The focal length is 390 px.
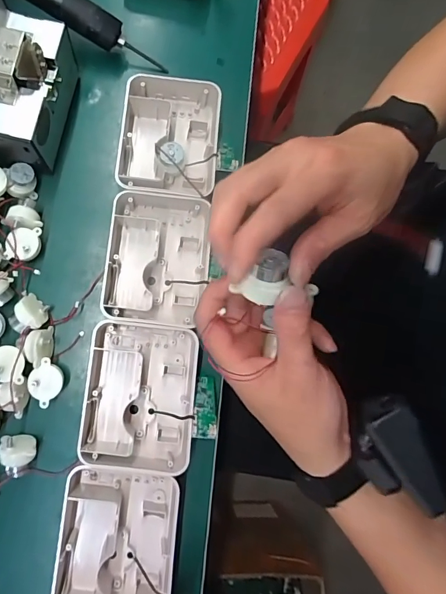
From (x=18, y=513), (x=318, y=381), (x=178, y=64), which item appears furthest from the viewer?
(x=178, y=64)

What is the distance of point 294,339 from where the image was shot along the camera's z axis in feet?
0.847

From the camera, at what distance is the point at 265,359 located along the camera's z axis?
0.287 meters

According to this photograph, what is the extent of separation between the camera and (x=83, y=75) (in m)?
0.405

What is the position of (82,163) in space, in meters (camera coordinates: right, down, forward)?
(-0.156, -0.149, 0.398)

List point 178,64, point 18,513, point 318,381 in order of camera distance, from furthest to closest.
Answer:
point 178,64 > point 18,513 > point 318,381

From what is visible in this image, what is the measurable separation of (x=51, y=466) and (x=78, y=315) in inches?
5.69

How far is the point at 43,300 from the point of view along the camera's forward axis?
38.3 centimetres

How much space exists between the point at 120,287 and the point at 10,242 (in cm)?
11.7

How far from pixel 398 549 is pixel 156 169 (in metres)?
0.373

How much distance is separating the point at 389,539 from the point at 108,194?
376 millimetres

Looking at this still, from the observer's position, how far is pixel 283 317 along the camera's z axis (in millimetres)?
254

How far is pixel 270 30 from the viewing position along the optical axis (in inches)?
28.44

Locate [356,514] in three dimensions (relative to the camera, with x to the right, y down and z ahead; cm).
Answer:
(8.9, 15.2, 31.9)

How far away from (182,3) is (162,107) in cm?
15.1

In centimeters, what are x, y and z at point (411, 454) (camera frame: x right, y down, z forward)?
(11.2, 9.5, 28.0)

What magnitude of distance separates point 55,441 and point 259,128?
2.178 feet

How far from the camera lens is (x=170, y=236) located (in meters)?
0.409

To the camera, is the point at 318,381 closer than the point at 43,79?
Yes

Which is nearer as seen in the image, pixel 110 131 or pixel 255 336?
pixel 255 336

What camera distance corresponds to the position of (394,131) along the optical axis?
0.276m

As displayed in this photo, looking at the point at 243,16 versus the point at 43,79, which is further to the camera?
the point at 243,16

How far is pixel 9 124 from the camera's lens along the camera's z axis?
0.311 meters
